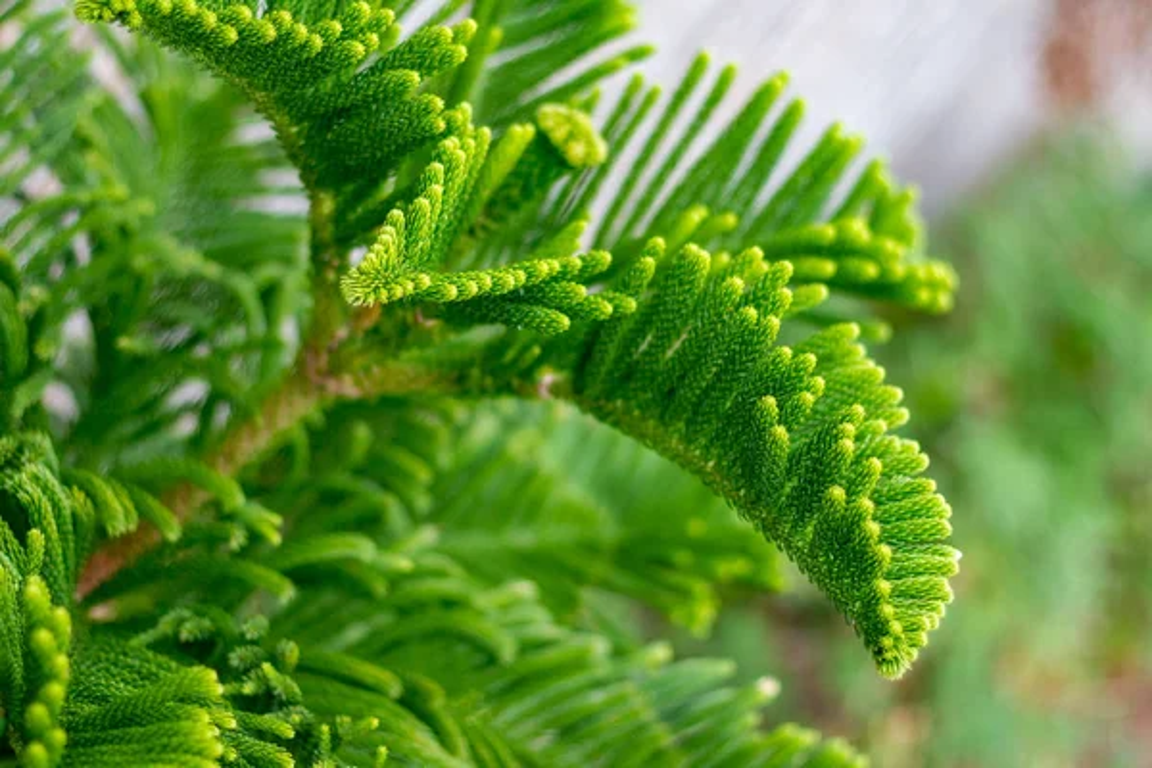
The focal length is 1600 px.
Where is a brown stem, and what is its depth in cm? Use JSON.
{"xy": [219, 461], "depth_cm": 55.2}
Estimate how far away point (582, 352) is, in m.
0.489
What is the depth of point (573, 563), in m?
0.673
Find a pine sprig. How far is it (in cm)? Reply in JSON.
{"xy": [774, 432], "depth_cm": 44.0}
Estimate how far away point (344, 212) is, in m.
0.487
